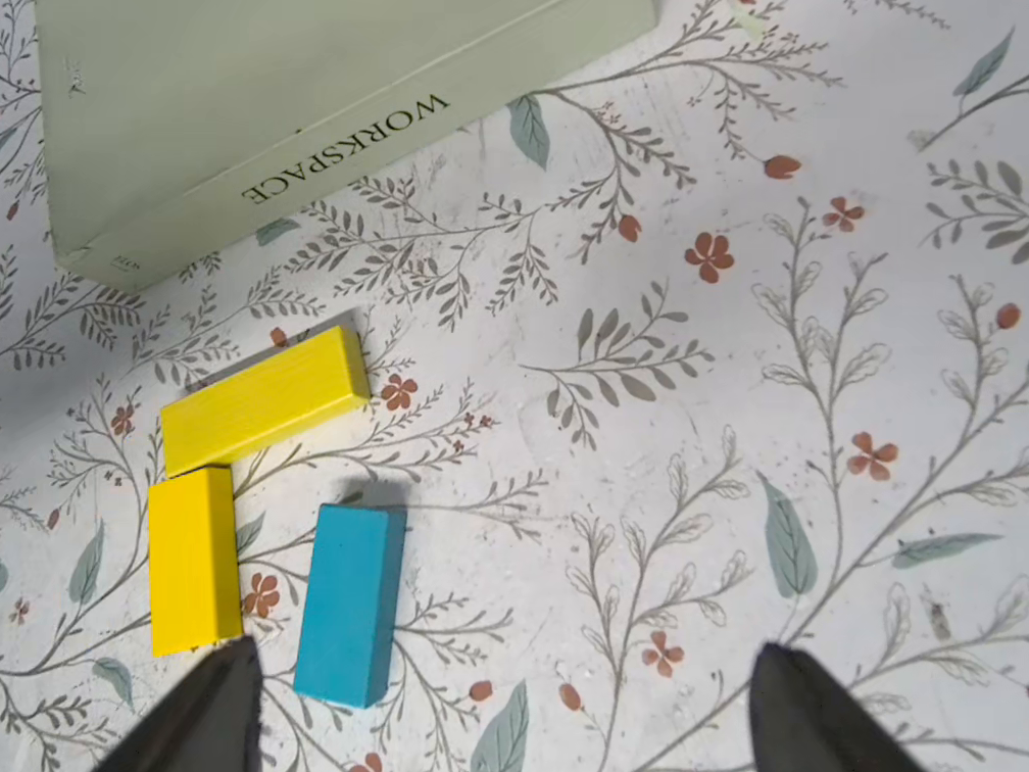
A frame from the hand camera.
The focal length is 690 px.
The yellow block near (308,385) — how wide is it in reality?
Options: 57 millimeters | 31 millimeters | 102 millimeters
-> 31 millimeters
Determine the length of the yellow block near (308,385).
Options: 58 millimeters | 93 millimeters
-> 93 millimeters
